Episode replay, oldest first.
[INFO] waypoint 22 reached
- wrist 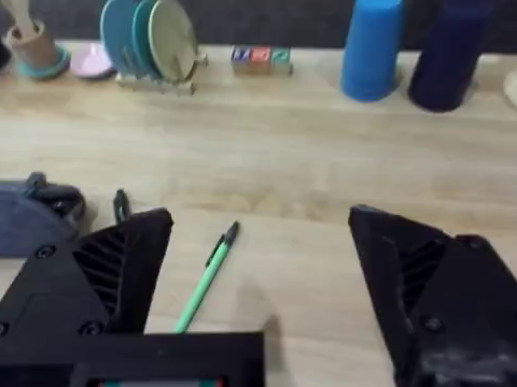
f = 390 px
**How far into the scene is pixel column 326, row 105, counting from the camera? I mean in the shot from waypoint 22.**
Maybe 56.4 cm.

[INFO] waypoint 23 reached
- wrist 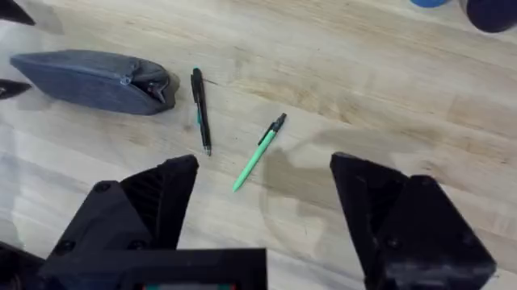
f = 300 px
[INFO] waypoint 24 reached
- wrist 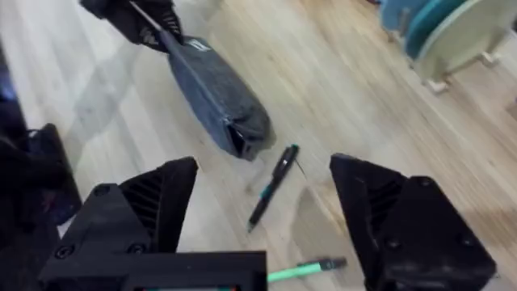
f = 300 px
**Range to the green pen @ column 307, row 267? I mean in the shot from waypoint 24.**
I'd say 38.4 cm.

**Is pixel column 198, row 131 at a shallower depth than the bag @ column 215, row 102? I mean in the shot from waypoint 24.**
no

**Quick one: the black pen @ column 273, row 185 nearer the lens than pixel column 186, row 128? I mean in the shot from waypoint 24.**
yes

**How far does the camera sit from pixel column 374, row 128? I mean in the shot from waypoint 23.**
Somewhere near 44.7 cm.

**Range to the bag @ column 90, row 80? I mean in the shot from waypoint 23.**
Maybe 42.7 cm.

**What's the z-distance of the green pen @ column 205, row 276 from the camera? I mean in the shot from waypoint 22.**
Looks like 43.5 cm.

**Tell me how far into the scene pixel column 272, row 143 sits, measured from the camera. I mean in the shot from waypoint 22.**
Roughly 53.5 cm from the viewpoint.

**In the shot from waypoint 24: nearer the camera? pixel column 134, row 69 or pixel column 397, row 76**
Pixel column 397, row 76, it seems.

